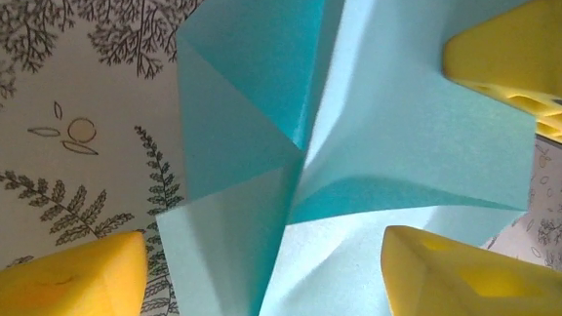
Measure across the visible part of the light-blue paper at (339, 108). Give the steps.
True size ≈ 12.1 cm
Edge pixels: (182, 103), (530, 116)
Size in pixels = √((530 − 182)² + (116 − 103)²) = 348 px
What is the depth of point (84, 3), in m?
0.112
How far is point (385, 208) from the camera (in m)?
0.123
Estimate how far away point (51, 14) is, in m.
0.108
